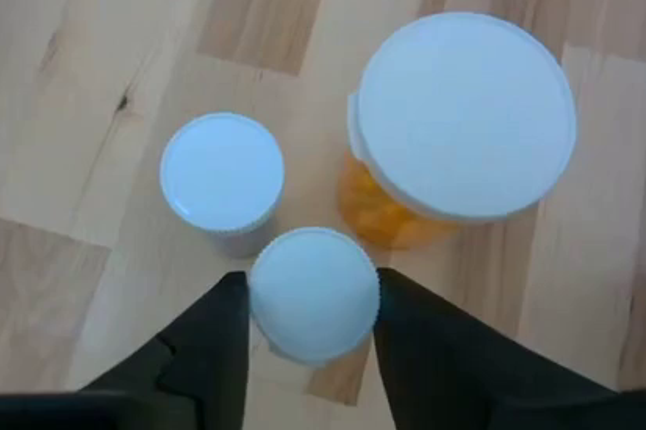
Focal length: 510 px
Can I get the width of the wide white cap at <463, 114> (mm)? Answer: Around 44mm, I'd say.
